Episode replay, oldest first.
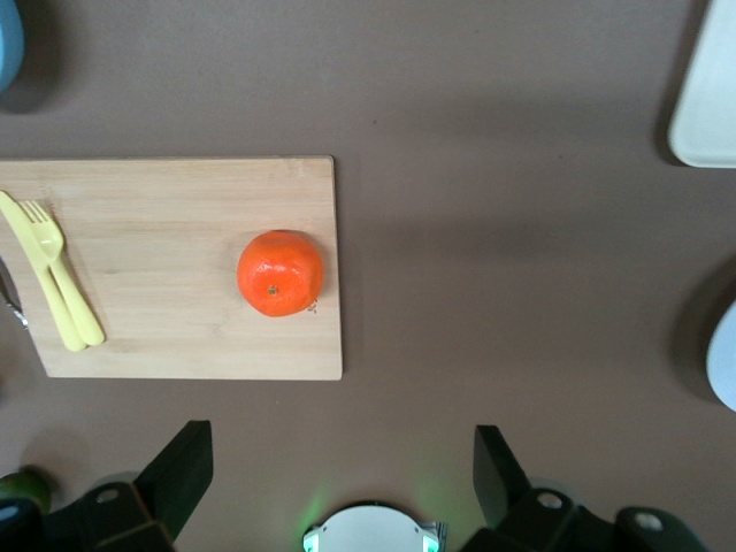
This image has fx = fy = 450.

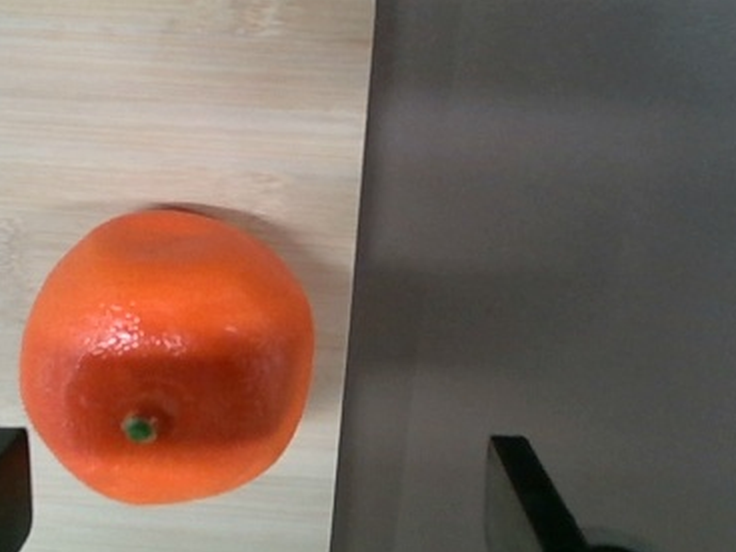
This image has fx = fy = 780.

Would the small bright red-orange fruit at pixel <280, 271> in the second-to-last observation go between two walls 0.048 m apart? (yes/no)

no

